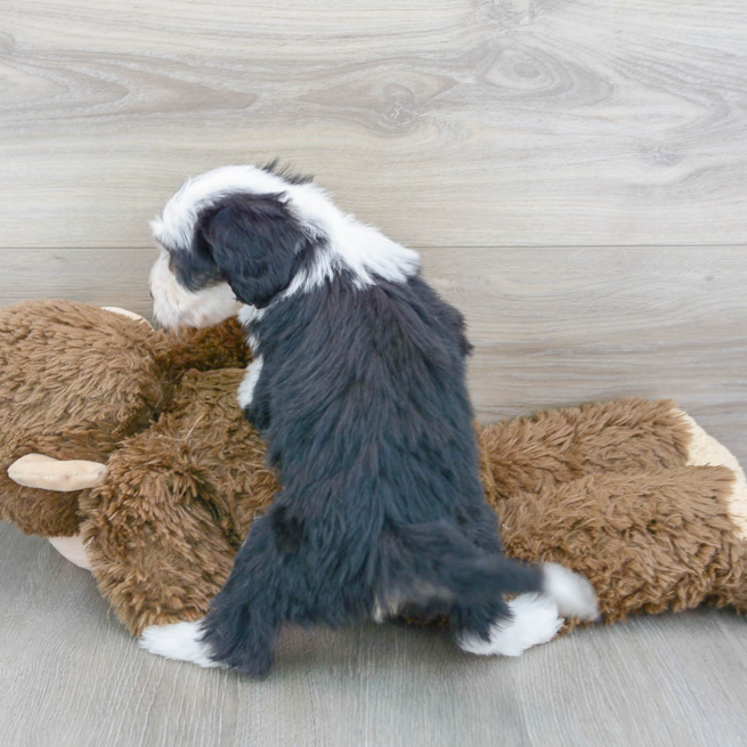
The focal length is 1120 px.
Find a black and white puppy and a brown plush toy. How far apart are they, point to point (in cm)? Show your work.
Black and white puppy: pixel (342, 430), depth ≈ 75.0 cm
Brown plush toy: pixel (202, 472), depth ≈ 83.0 cm
Offset across the image ≈ 10.9 cm
Depth offset = 83.0 − 75.0 = 8.0 cm
Total distance = √(offset across the image² + depth offset²) = √(10.9² + 8.0²) = 13.5 cm
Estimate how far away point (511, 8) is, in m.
0.90
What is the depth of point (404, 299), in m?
0.79
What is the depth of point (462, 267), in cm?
96.2
